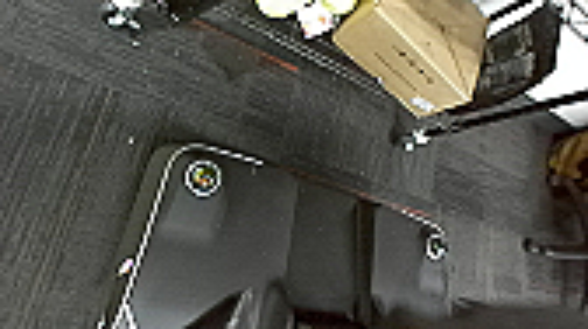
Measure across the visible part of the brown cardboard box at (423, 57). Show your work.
True size ≈ 31.3 cm
Endpoints: (351, 57), (481, 57)
Size in the image = 481 - 351 = 130 px
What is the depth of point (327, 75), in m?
0.967
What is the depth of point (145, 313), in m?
0.405
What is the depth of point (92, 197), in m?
0.636
